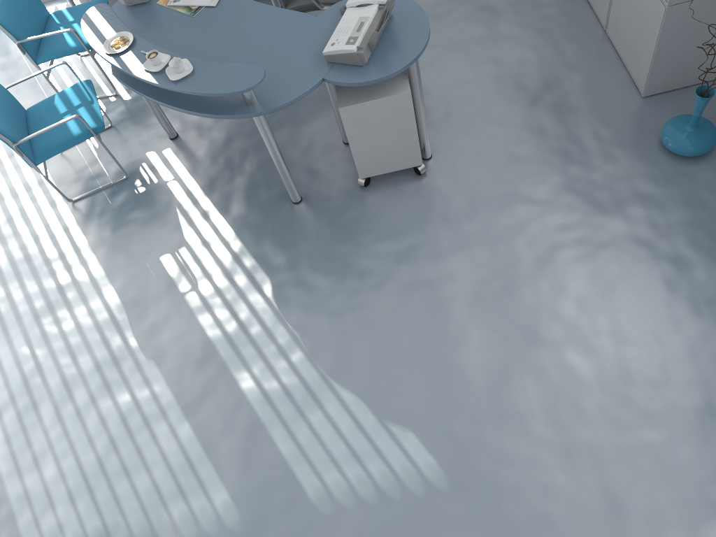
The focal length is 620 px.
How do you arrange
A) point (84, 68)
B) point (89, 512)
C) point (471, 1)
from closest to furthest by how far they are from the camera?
point (89, 512) < point (471, 1) < point (84, 68)

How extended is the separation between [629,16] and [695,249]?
4.39 ft

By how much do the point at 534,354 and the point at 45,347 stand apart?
251 centimetres

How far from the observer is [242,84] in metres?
2.70

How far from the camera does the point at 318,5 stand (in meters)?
3.61

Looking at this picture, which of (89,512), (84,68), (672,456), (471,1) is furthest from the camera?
(84,68)

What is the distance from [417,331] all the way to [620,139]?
1.51 m

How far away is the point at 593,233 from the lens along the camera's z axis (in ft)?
9.90

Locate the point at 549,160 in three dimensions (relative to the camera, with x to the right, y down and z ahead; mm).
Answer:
(1015, -573, 3290)

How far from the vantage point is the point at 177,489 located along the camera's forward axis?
2.77 metres

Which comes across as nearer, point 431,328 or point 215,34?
point 431,328

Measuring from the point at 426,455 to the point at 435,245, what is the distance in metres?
1.06

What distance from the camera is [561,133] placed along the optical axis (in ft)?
11.0

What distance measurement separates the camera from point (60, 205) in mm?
3830

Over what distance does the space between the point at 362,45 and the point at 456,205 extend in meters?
0.96

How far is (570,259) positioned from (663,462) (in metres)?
0.99

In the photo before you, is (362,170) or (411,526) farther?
(362,170)

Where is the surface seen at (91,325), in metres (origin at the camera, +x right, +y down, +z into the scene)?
(-1.43, 0.31, 3.32)

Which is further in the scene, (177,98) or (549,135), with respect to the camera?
(549,135)

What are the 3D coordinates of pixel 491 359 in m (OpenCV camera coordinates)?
(0.60, 0.41, 2.80)

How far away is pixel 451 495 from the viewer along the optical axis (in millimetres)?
2536

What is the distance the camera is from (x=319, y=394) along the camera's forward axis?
9.41ft

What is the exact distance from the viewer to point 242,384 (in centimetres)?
297
